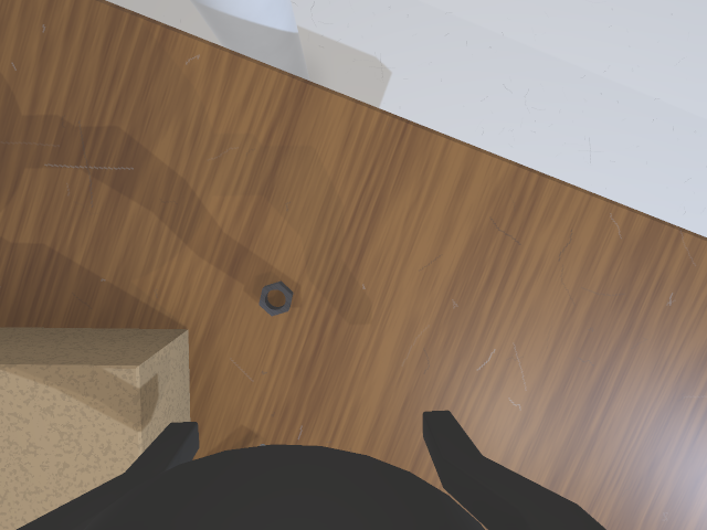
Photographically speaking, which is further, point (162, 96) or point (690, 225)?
point (690, 225)

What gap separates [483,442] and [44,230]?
0.710 ft

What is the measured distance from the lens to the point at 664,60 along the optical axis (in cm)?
77.8

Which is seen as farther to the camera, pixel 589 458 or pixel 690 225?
pixel 690 225

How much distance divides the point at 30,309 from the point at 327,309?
13.0cm

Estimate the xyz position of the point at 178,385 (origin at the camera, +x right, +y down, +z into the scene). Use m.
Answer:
(-0.073, 0.050, 0.188)

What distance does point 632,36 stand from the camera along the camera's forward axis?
0.772m

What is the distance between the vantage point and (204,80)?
0.618 feet

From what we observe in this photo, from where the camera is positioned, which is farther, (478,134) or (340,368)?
(478,134)

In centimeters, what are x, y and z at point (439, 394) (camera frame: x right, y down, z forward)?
(3.9, 5.9, 20.6)

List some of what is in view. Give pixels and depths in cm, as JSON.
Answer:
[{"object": "nut", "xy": [272, 308], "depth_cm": 19.4}, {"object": "box", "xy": [82, 409], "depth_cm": 15.1}]

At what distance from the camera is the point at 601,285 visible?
0.663ft

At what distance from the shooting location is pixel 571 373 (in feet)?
0.677

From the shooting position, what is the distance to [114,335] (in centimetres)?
18.7

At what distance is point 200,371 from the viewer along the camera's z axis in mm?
202

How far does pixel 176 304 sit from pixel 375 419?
10.3 cm

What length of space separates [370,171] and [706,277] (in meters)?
0.159

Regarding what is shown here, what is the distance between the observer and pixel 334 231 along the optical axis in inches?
7.74
